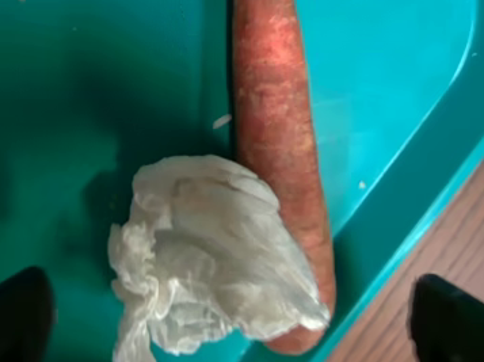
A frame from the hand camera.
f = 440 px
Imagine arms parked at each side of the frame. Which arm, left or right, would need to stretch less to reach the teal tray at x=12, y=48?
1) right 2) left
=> 2
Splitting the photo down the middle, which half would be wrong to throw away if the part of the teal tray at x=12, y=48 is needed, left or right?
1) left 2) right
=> 1
